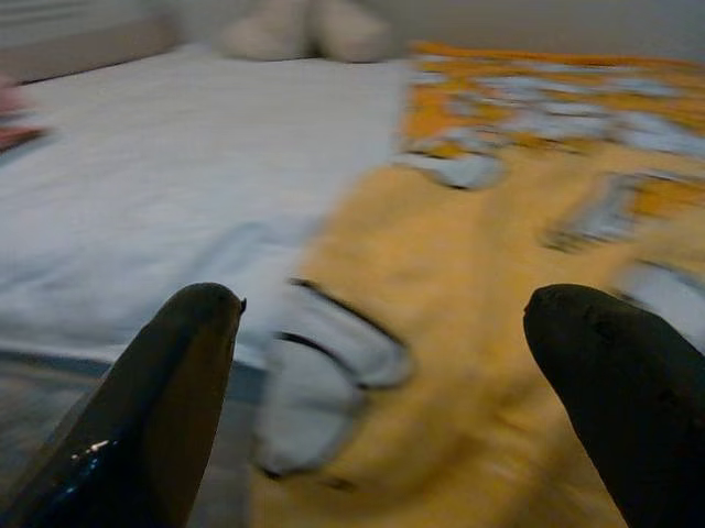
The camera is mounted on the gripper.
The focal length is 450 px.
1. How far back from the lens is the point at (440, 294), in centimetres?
Approximately 35.3 centimetres
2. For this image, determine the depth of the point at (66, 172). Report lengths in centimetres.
Approximately 55.2 centimetres
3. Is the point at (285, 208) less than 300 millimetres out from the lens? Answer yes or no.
No
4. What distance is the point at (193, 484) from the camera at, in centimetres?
Approximately 7.5 centimetres
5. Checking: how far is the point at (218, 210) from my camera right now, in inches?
Approximately 18.7 inches
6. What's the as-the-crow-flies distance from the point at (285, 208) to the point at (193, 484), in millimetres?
Approximately 420 millimetres
